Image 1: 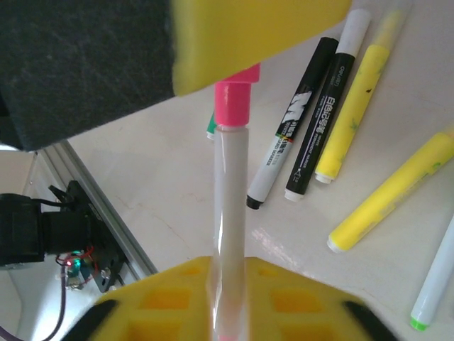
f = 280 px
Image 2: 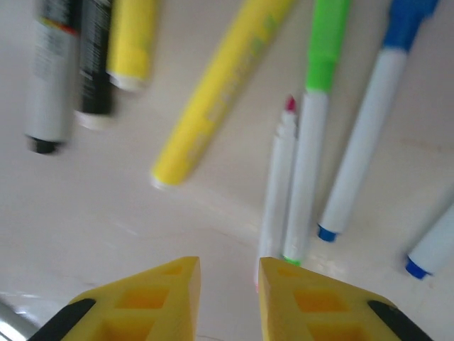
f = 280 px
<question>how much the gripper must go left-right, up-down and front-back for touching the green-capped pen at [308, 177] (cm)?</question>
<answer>right by 3.3 cm, up by 1.8 cm, forward by 3.3 cm</answer>
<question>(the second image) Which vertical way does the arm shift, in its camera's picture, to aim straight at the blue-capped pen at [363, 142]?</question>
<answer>up</answer>
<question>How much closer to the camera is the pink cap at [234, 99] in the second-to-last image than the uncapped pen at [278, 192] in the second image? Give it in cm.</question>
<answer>5.3 cm</answer>
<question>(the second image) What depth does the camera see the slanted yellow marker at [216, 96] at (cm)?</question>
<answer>11.0 cm</answer>
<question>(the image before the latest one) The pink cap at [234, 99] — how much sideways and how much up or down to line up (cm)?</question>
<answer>right by 0.1 cm, up by 5.7 cm</answer>
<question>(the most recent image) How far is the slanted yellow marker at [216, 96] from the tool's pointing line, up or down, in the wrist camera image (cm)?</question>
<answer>up by 4.9 cm</answer>
